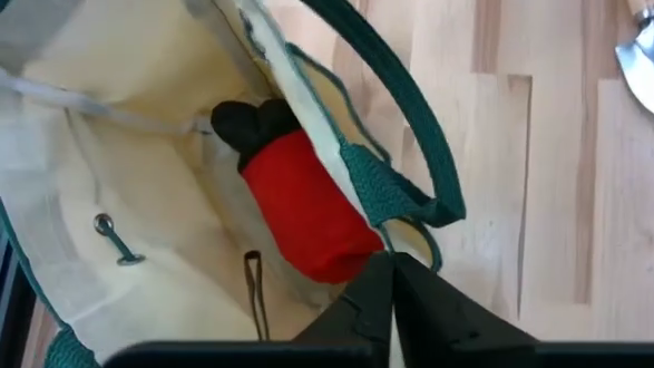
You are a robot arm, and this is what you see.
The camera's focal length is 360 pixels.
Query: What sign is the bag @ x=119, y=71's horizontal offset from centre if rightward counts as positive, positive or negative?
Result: negative
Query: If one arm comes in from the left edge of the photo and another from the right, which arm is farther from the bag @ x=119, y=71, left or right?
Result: right
